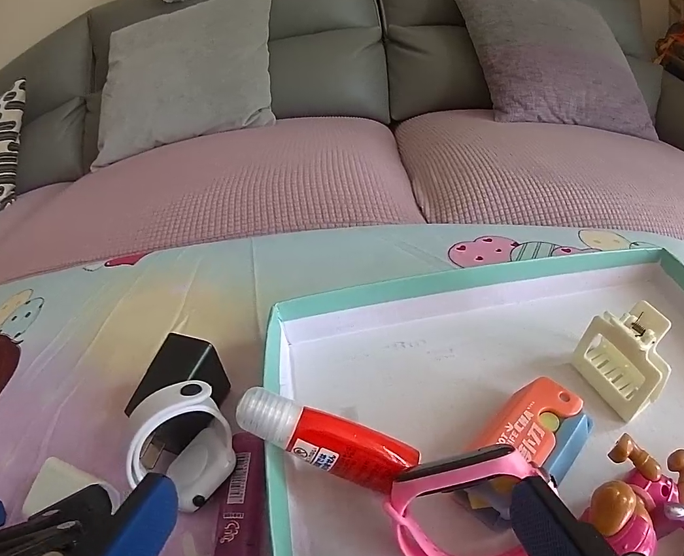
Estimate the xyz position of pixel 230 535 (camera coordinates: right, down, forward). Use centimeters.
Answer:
(-4.7, 10.4, 13.6)

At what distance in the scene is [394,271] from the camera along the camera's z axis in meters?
0.286

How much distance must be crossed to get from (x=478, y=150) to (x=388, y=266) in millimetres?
326

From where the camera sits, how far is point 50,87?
84.2 cm

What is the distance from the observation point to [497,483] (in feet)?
0.420

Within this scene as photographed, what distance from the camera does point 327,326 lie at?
0.756 feet

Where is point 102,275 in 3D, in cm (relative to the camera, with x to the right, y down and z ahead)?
(-22.9, -1.2, 33.9)

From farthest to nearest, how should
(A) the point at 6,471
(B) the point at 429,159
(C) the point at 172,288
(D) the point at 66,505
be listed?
(B) the point at 429,159
(C) the point at 172,288
(A) the point at 6,471
(D) the point at 66,505

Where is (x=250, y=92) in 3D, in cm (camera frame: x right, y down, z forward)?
(-17.5, -37.6, 72.9)

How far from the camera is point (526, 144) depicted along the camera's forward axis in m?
0.529

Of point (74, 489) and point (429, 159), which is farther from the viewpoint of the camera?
point (429, 159)

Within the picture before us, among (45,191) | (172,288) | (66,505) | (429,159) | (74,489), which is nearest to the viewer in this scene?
(66,505)

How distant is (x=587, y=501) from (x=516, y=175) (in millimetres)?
395

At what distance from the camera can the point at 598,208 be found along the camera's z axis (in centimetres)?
39.3

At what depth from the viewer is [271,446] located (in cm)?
15.1

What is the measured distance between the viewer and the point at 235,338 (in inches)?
9.62

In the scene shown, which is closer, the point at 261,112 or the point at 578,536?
the point at 578,536

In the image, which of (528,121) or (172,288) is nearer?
(172,288)

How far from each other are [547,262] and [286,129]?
0.580 metres

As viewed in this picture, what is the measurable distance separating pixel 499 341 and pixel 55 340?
32.8 cm

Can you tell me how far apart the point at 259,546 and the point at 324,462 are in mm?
50

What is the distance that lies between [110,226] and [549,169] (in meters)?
0.554

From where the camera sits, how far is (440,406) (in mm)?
186
